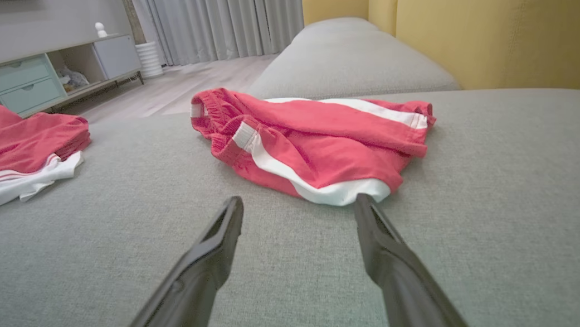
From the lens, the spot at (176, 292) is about 6 cm away.
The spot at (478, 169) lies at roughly 24 cm from the camera.
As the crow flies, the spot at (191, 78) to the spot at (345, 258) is 317 cm.
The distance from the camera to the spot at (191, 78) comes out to 300 cm.
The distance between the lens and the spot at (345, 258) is 19 cm.
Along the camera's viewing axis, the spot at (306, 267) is 19 cm out.
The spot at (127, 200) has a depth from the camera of 28 cm.
